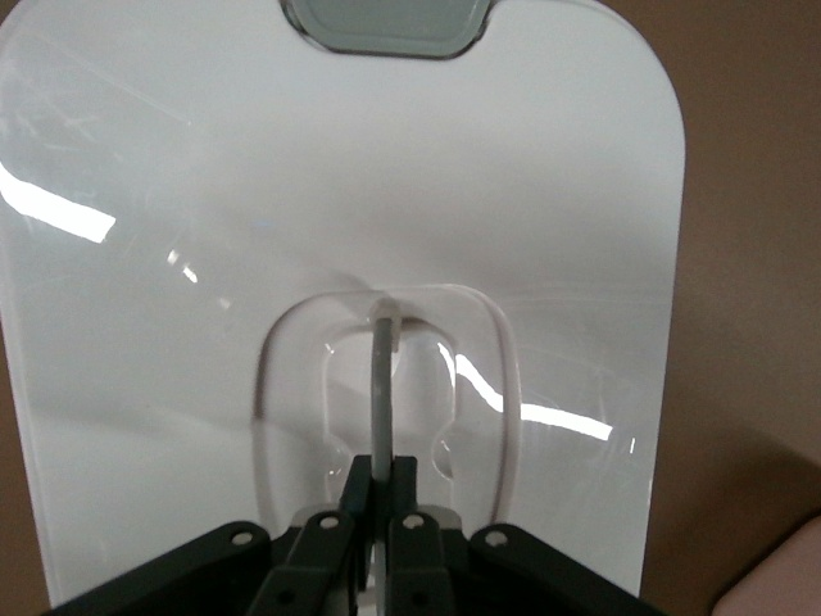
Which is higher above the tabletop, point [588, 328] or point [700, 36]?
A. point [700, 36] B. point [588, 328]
B. point [588, 328]
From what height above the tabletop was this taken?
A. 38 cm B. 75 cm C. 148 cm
A. 38 cm
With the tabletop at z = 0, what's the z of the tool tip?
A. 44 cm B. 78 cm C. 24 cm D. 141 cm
C. 24 cm
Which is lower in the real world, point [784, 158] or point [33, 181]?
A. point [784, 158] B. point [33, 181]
A. point [784, 158]
